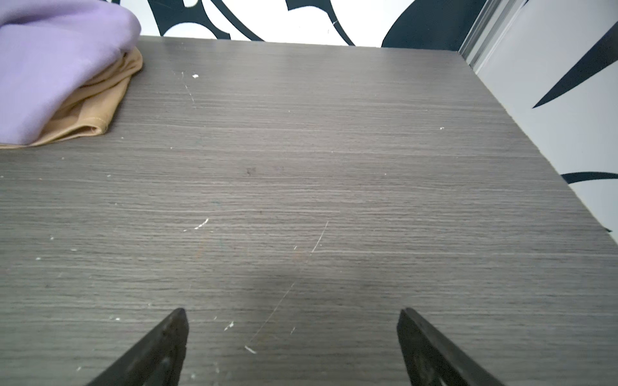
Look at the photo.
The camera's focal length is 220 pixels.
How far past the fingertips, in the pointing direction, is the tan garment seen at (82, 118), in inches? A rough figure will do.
6 inches
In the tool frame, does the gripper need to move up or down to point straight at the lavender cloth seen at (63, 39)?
up
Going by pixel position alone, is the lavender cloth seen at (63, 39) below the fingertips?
no
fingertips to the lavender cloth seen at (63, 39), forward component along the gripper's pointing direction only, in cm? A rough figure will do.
20 centimetres
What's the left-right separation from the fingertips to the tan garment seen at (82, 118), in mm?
left: 209 millimetres
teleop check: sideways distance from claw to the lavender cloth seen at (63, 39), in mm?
left: 230 millimetres
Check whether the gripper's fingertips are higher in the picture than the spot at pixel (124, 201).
no
